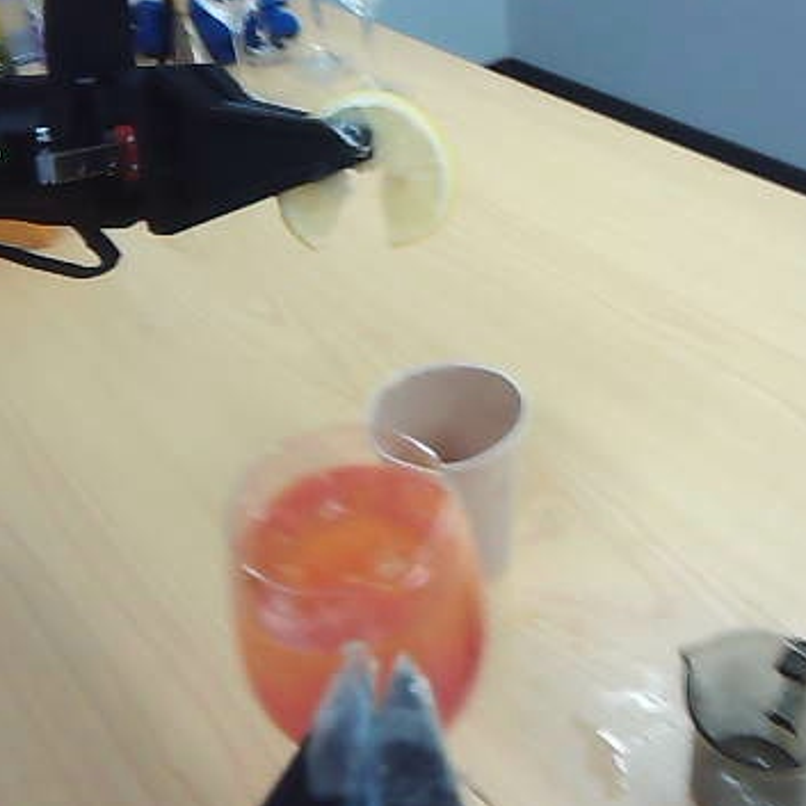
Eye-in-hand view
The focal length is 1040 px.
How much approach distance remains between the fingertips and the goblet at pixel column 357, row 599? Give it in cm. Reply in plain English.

Along the gripper's pointing direction, the goblet at pixel column 357, row 599 lies ahead of the fingertips by 13.6 centimeters.

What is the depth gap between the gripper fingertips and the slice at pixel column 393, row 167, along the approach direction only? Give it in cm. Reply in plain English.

Along the gripper's pointing direction, the slice at pixel column 393, row 167 lies ahead of the fingertips by 29.5 centimeters.

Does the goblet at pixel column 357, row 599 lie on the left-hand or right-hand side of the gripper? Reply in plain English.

The goblet at pixel column 357, row 599 lies to the gripper's left.

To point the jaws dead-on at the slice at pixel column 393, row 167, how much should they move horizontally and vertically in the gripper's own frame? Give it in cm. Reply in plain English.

To center the slice at pixel column 393, row 167 on the tool axis, the gripper moves 2.9 centimeters left and 8.5 centimeters down.

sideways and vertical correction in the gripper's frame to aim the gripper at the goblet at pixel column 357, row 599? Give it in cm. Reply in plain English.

To center the goblet at pixel column 357, row 599 on the tool axis, the gripper moves 2.7 centimeters left and 14.1 centimeters down.

